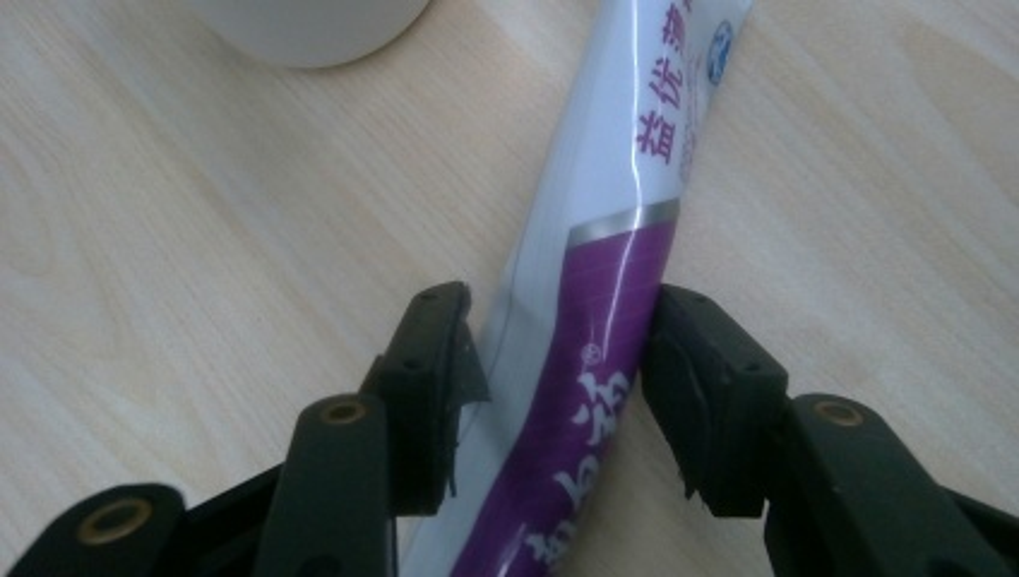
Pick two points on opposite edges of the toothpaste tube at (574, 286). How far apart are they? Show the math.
True span ≈ 2.3 cm
Opposite edges: (511, 264), (649, 313)
Span in pixels = √((649 - 511)² + (313 - 264)²) = 146 px
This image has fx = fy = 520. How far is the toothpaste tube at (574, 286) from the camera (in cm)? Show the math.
Distance = focal length × true span / span in pixels = 520 × 2.3 / 146 = 8.2 cm
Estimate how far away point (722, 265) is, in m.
0.123
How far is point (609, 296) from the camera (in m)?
0.090
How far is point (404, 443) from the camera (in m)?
0.070
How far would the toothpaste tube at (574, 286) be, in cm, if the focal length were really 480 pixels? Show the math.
Distance = focal length × true span / span in pixels = 480 × 2.3 / 146 = 7.6 cm
